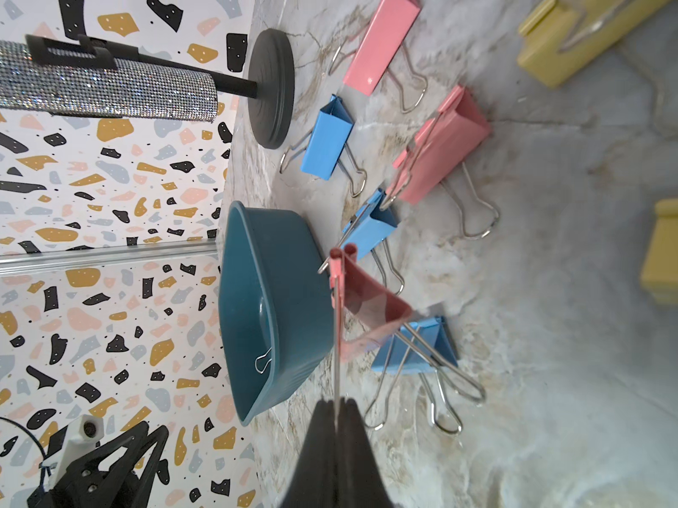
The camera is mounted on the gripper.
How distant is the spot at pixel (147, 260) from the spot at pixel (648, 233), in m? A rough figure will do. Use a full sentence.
The segment joining the spot at pixel (648, 233) and the spot at pixel (147, 260) has a length of 0.92 m.
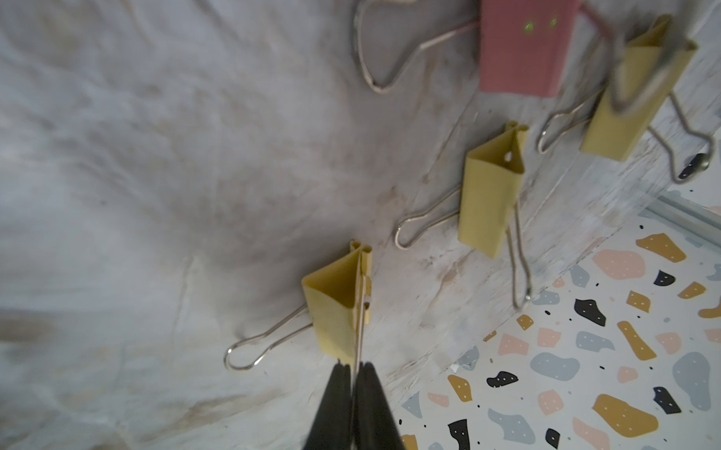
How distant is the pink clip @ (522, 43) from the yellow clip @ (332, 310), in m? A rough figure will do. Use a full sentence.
The segment joining the yellow clip @ (332, 310) and the pink clip @ (522, 43) has a length of 0.09 m.
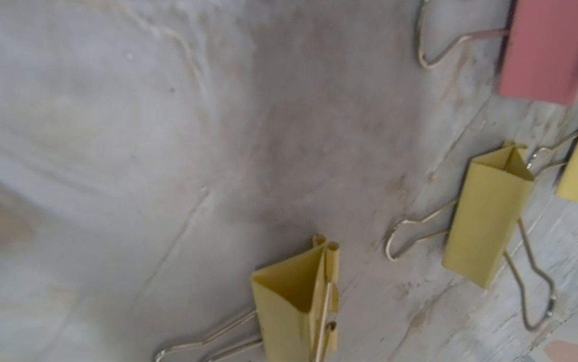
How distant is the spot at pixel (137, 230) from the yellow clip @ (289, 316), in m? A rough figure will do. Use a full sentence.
The segment joining the yellow clip @ (289, 316) and the spot at pixel (137, 230) has a length of 0.05 m.
